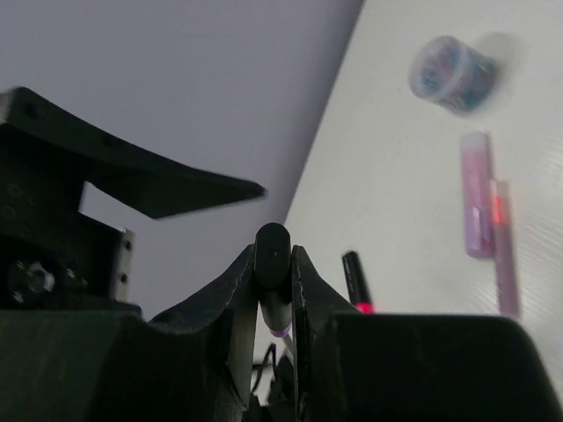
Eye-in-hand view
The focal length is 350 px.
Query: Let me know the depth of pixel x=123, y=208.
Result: 55.8 centimetres
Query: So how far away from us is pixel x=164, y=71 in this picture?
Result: 49.8 centimetres
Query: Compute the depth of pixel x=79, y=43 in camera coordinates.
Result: 44.5 centimetres
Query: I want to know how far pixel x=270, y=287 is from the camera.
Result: 10.9 centimetres
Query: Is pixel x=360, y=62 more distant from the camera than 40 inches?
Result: no
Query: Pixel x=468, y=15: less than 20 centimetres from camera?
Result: no
